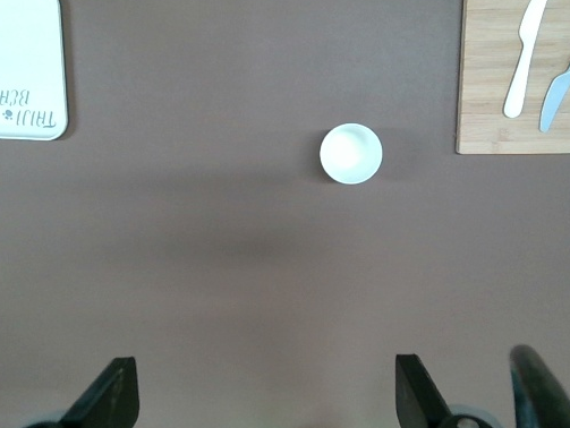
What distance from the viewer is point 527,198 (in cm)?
61.5

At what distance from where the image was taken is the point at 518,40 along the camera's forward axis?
55.4 cm

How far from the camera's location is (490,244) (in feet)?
2.085

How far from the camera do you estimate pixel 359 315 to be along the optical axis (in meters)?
0.682

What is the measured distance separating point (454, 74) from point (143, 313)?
59.4 cm

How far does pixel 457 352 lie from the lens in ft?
2.235

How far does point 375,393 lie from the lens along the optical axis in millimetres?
711

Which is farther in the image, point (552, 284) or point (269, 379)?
point (269, 379)

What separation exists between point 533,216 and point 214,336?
0.518m

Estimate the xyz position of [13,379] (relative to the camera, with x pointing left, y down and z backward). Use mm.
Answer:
(472, 288, -773)

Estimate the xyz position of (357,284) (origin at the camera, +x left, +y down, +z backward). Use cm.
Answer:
(-11.1, 10.8, -67.0)

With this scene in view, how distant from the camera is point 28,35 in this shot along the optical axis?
2.052ft

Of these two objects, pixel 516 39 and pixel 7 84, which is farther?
pixel 7 84

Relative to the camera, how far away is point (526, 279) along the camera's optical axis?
0.642 metres

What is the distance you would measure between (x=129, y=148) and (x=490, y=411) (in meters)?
0.699

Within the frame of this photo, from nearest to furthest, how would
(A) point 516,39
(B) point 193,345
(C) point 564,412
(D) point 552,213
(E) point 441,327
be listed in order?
(C) point 564,412 < (A) point 516,39 < (D) point 552,213 < (E) point 441,327 < (B) point 193,345

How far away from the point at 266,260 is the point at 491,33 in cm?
44.4

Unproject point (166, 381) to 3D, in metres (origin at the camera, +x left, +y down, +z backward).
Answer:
(0.199, 0.280, -0.743)

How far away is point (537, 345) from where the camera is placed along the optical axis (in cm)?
66.6

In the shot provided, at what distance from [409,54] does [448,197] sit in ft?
0.682

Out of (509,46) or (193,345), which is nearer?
(509,46)

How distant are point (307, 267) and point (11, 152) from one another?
1.598ft

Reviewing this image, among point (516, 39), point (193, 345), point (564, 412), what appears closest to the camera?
point (564, 412)
